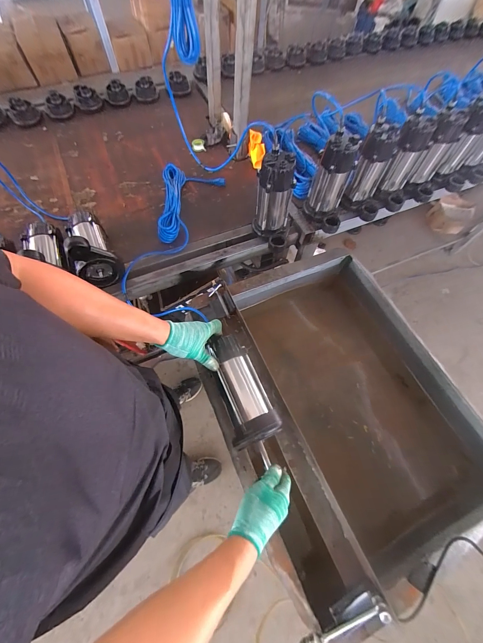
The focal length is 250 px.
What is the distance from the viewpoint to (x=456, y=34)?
1.374 metres

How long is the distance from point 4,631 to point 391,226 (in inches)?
87.91

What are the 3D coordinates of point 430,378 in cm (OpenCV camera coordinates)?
(56.8, 17.3, 75.6)

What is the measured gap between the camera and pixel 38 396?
216mm

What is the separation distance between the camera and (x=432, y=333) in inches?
60.23

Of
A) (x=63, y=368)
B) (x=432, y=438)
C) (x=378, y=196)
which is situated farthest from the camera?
(x=378, y=196)

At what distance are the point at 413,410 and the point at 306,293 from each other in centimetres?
50.4

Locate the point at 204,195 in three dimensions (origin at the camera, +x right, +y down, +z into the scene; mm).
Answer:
(-134, -459, 918)

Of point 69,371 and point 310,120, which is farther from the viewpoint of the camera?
point 310,120

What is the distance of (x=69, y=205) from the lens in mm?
873

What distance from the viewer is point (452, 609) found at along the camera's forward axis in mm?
1011

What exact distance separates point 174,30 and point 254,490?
1025mm

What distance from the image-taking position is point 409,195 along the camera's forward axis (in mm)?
896

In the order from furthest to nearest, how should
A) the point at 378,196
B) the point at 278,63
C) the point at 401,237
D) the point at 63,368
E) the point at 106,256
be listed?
the point at 401,237, the point at 278,63, the point at 378,196, the point at 106,256, the point at 63,368

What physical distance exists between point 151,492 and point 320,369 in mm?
605

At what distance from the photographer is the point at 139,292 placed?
2.482ft

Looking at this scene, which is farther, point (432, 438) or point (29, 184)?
point (29, 184)

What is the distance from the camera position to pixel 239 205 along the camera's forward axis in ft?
2.854

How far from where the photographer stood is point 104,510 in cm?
26.0

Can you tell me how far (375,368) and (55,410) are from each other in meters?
0.893

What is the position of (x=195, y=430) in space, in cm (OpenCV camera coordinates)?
(-23.5, 56.1, 129.4)

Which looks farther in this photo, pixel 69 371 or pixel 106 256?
pixel 106 256

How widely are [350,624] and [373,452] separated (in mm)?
380
